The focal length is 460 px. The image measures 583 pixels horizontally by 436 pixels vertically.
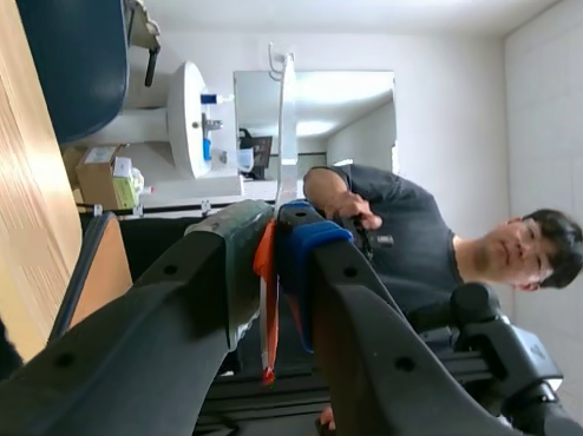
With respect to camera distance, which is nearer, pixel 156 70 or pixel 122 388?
pixel 122 388

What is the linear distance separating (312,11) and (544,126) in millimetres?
1337

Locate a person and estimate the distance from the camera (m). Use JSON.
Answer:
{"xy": [406, 232], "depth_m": 1.092}

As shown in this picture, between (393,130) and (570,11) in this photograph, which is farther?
(393,130)

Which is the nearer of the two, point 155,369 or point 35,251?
point 155,369

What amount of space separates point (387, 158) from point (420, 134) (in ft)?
0.761

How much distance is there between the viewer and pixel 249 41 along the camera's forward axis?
250.6cm

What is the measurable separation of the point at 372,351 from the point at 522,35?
2852 mm

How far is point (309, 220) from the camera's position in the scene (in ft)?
0.339

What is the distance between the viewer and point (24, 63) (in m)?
0.445

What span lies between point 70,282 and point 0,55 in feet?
0.849

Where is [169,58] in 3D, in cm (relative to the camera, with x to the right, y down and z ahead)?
(-65.3, -85.9, 249.1)

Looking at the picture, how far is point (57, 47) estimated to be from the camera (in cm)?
48.8

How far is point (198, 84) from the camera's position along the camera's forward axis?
2344 millimetres

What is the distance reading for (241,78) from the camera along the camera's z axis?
8.489 ft

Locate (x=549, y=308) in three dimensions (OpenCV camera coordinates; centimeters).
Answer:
(136.9, 48.1, 237.3)

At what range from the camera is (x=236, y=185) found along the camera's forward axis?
2.258 metres

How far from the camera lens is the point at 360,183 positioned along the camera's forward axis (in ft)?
3.510
